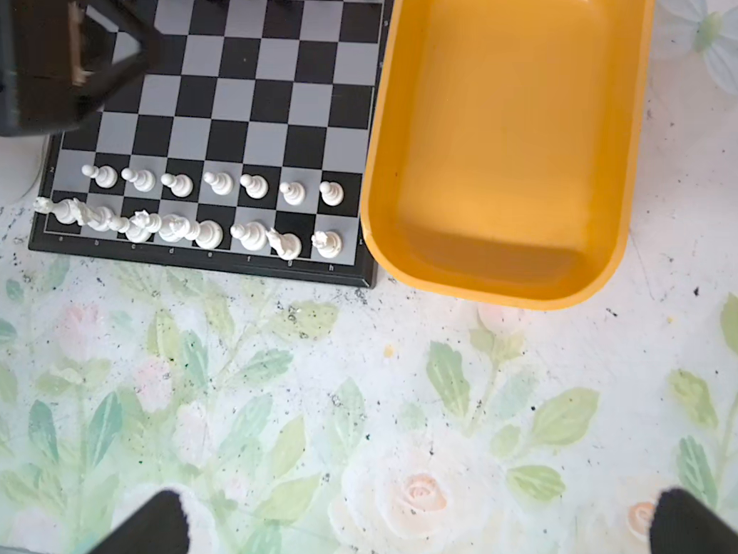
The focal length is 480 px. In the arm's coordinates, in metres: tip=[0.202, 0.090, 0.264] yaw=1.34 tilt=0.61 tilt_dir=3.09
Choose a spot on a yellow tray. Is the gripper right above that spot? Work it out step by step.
Yellow tray: pixel (501, 162)
Where the gripper would land: (460, 365)
Gap right in the picture ≈ 0.033 m
Gap up in the picture ≈ 0.139 m
Picture right, in the arm's axes = (cos(yaw), sin(yaw)) = (cos(1.34), sin(1.34)) = (0.229, 0.973)
Picture up, in the arm's axes = (-sin(yaw), cos(yaw)) = (-0.973, 0.229)
Move = gap right × picture right + gap up × picture up = 0.033 × (0.229, 0.973) + 0.139 × (-0.973, 0.229) = (-0.128, 0.064) m
Target = tip + move = (0.202, 0.090) + (-0.128, 0.064) = (0.074, 0.154) m
Distance to move = √((-0.128)² + 0.064²) = 0.143 m
Lined up (within 0.02 m)? 0.143 ≥ 0.02, so no
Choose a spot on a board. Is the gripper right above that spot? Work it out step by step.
Board: pixel (254, 97)
Where the gripper would land: (460, 365)
Gap right in the picture ≈ -0.157 m
Gap up in the picture ≈ 0.192 m
Picture right, in the arm's axes = (cos(yaw), sin(yaw)) = (cos(1.34), sin(1.34)) = (0.229, 0.973)
Picture up, in the arm's axes = (-sin(yaw), cos(yaw)) = (-0.973, 0.229)
Move = gap right × picture right + gap up × picture up = -0.157 × (0.229, 0.973) + 0.192 × (-0.973, 0.229) = (-0.223, -0.109) m
Target = tip + move = (0.202, 0.090) + (-0.223, -0.109) = (-0.021, -0.019) m
Distance to move = √((-0.223)² + (-0.109)²) = 0.248 m
Lined up (within 0.02 m)? 0.248 ≥ 0.02, so no
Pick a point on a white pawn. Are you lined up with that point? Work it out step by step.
White pawn: pixel (178, 183)
Where the gripper would land: (460, 365)
Gap right in the picture ≈ -0.211 m
Gap up in the picture ≈ 0.127 m
Picture right, in the arm's axes = (cos(yaw), sin(yaw)) = (cos(1.34), sin(1.34)) = (0.229, 0.973)
Picture up, in the arm's axes = (-sin(yaw), cos(yaw)) = (-0.973, 0.229)
Move = gap right × picture right + gap up × picture up = -0.211 × (0.229, 0.973) + 0.127 × (-0.973, 0.229) = (-0.172, -0.176) m
Target = tip + move = (0.202, 0.090) + (-0.172, -0.176) = (0.030, -0.086) m
Distance to move = √((-0.172)² + (-0.176)²) = 0.246 m
Lined up (within 0.02 m)? 0.246 ≥ 0.02, so no
